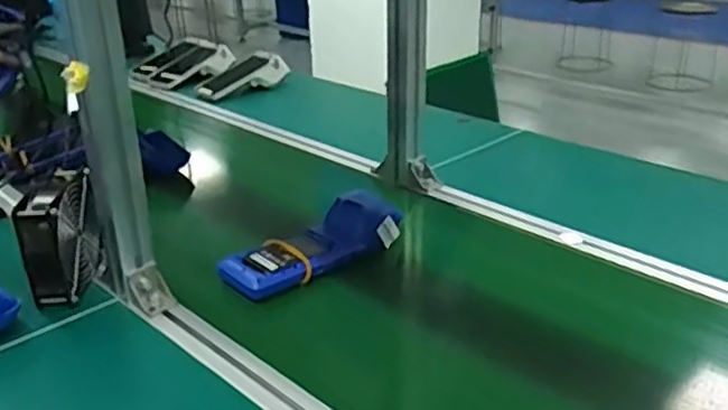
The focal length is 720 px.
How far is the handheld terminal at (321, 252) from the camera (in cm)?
86.6
